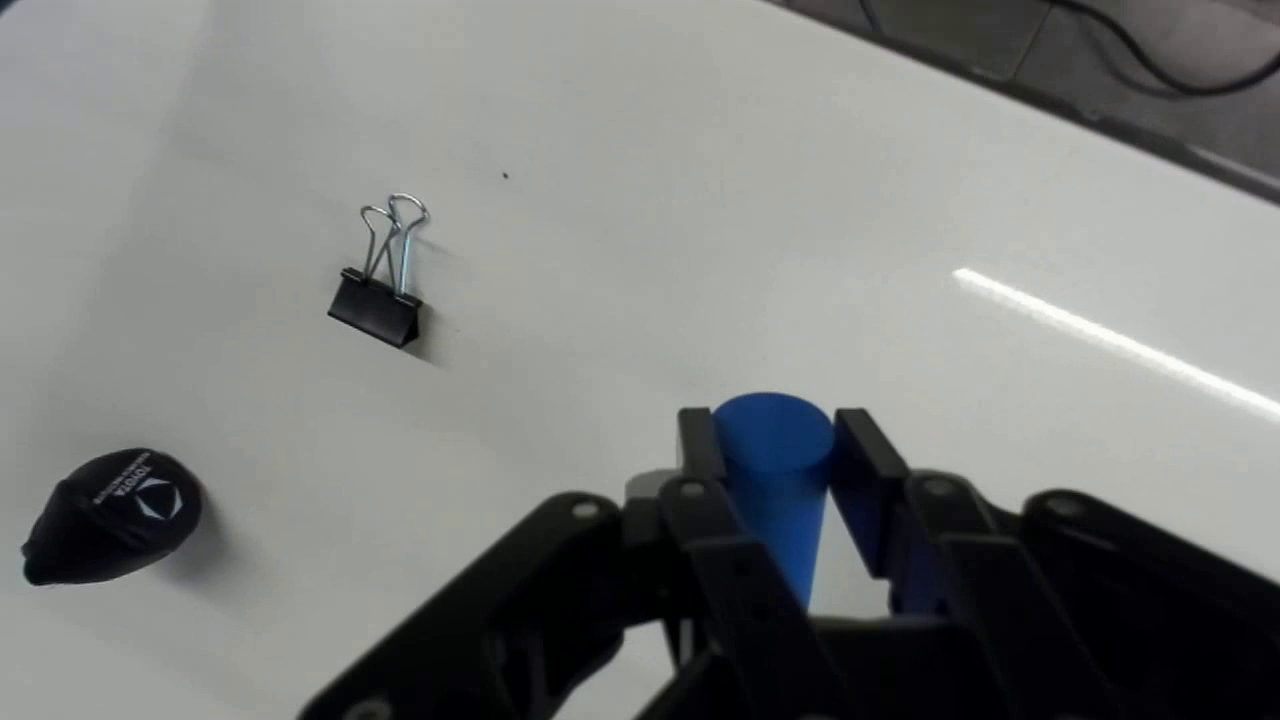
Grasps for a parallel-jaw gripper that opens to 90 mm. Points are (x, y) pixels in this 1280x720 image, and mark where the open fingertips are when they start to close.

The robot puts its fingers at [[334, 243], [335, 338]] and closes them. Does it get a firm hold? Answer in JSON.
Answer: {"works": false, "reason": "slips"}

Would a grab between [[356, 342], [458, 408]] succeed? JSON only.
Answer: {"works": false, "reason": "misses"}

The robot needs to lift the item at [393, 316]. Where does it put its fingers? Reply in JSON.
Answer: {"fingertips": [[372, 346], [398, 260]]}

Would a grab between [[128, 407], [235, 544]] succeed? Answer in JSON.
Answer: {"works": false, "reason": "misses"}

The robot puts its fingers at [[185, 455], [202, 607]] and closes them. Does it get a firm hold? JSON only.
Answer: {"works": false, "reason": "misses"}

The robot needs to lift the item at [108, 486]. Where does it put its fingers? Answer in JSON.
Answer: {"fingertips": [[68, 446], [170, 578]]}

